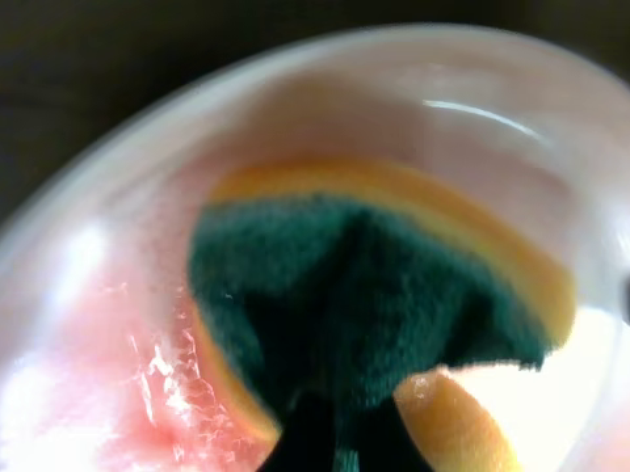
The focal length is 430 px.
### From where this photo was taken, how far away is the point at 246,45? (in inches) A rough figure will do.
~3 inches

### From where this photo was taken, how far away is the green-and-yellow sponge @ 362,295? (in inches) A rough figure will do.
~4 inches

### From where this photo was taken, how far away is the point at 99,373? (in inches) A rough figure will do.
~4 inches

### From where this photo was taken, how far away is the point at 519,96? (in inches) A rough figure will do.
~4 inches

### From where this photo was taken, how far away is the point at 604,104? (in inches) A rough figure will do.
~4 inches

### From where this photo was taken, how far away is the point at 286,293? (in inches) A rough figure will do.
~4 inches

